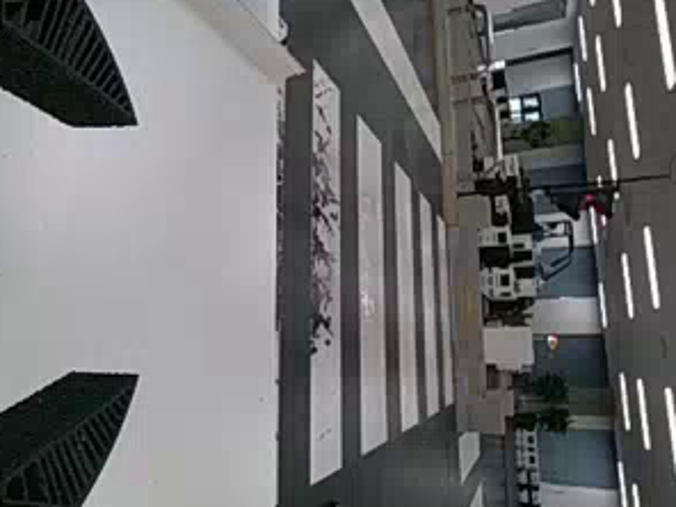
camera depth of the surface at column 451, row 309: 6.5 metres
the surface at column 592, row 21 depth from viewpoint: 10.8 metres
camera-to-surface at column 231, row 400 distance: 0.5 metres
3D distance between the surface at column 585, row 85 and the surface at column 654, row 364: 7.4 metres
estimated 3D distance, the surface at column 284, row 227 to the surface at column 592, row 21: 11.3 metres
